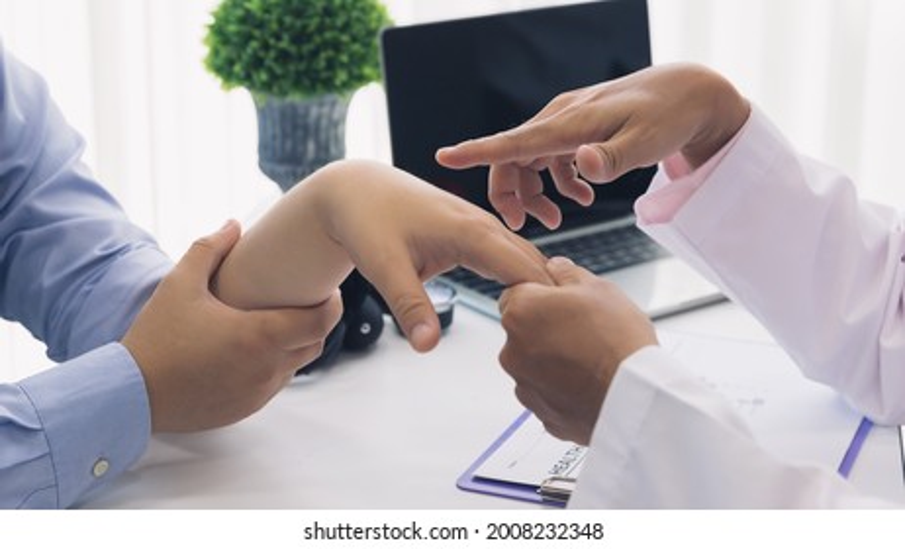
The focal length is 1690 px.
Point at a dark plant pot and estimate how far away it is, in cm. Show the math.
Position in the image: (300, 136)
Edge pixels: (259, 165), (347, 100)
Apparent size = √((347 − 259)² + (165 − 100)²) = 109 px
Actual size ≈ 12.3 cm
Distance from the camera = focal length × actual size ÷ apparent size = 1690 × 12.3 ÷ 109 = 190.7 cm
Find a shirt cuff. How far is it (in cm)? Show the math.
Position in the image: (91, 418)
Edge pixels: (71, 504), (104, 346)
Apparent size = √((104 − 71)² + (504 − 346)²) = 161 px
Actual size ≈ 12.7 cm
Distance from the camera = focal length × actual size ÷ apparent size = 1690 × 12.7 ÷ 161 = 133.3 cm
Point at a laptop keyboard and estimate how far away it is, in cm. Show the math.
Position in the image: (580, 253)
Edge pixels: (449, 279), (655, 242)
Apparent size = √((655 − 449)² + (279 − 242)²) = 209 px
Actual size ≈ 22.9 cm
Distance from the camera = focal length × actual size ÷ apparent size = 1690 × 22.9 ÷ 209 = 185.2 cm
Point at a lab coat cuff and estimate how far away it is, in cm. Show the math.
Position in the image: (621, 426)
Edge pixels: (588, 506), (655, 346)
Apparent size = √((655 − 588)² + (506 − 346)²) = 173 px
Actual size ≈ 11.7 cm
Distance from the camera = focal length × actual size ÷ apparent size = 1690 × 11.7 ÷ 173 = 114.3 cm
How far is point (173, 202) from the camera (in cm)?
249.8
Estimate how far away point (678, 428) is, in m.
1.132
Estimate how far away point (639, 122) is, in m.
1.386
